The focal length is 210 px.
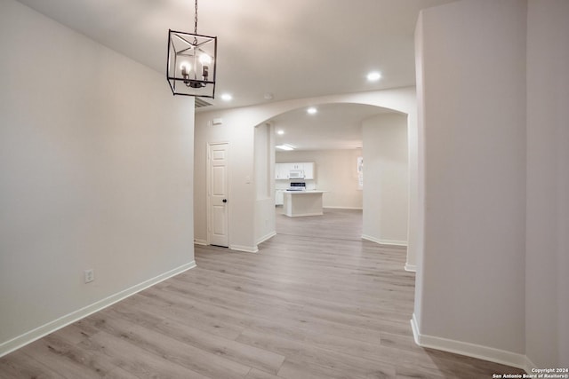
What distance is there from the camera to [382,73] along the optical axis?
9.69 ft

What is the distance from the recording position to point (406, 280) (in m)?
2.99

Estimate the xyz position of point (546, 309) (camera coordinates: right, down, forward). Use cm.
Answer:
(168, 77, 136)

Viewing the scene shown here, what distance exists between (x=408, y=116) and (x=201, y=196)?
4274 millimetres

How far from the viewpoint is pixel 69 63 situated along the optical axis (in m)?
2.07

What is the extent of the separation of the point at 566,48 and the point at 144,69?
3824 millimetres

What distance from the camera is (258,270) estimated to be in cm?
335

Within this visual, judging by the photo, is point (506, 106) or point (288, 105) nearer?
point (506, 106)

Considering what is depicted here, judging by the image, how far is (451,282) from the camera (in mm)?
1694

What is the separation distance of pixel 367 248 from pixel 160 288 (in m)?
3.75

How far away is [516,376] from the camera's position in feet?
4.81

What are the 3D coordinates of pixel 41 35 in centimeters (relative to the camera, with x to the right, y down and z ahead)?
(-216, -138, 189)

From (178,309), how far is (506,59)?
3.63 meters

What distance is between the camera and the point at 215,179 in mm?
4625

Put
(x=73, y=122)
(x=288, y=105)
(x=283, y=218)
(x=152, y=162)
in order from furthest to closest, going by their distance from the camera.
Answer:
(x=283, y=218)
(x=288, y=105)
(x=152, y=162)
(x=73, y=122)

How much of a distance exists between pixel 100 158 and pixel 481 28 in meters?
3.69

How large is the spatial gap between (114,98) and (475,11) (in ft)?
11.6

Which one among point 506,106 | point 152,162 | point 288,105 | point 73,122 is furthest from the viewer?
point 288,105

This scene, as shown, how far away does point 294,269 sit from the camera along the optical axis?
3.39 m

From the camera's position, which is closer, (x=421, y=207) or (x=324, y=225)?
(x=421, y=207)

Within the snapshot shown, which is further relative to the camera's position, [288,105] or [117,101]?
[288,105]

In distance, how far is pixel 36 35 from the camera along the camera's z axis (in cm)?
187

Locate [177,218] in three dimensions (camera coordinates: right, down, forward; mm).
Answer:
(-1617, 443, 3213)
